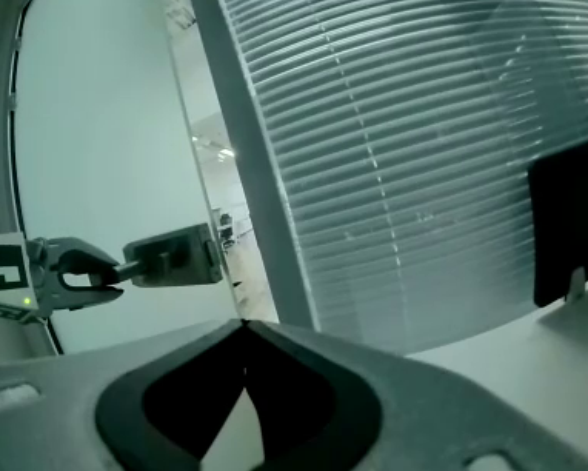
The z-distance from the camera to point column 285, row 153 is 35.1 cm.
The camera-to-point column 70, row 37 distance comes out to 32.5 cm.
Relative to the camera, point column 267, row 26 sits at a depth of 30.7 cm.
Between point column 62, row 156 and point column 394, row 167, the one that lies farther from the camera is point column 62, row 156.
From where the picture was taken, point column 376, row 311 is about 38.5 cm away.
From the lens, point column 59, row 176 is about 42.7 cm away.
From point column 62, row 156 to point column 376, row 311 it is 83.7 cm.
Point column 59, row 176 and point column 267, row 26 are 66.6 cm apart.
